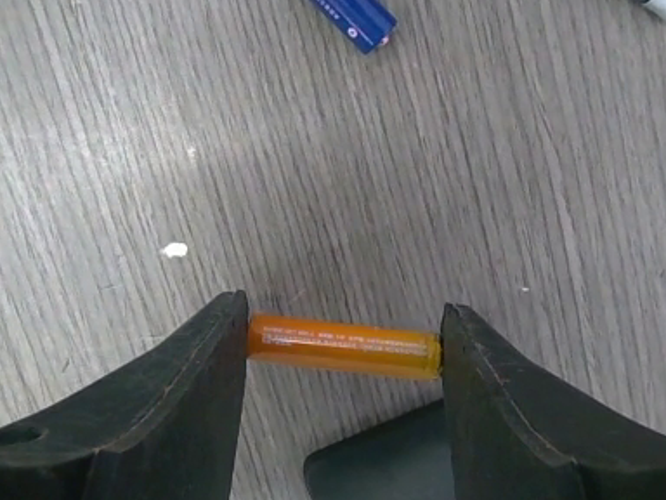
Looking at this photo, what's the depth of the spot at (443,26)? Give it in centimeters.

15.0

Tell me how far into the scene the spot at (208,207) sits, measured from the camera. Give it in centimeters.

15.4

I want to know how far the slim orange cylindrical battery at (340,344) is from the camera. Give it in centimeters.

14.4

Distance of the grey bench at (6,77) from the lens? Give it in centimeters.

14.5

